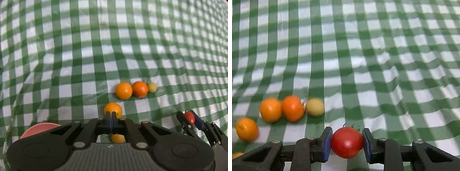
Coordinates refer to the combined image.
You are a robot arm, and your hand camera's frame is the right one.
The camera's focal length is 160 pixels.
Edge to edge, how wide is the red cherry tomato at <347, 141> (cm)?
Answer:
2.6
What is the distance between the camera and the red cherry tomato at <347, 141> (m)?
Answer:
0.120
